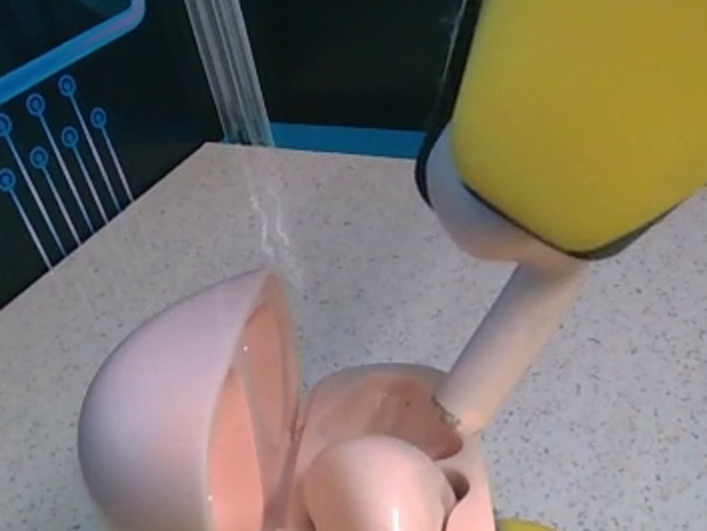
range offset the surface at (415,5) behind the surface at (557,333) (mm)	216
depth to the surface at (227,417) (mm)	64
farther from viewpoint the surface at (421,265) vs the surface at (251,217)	surface at (251,217)
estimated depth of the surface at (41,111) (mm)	655
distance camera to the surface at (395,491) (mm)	64
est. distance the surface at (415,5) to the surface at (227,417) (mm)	698
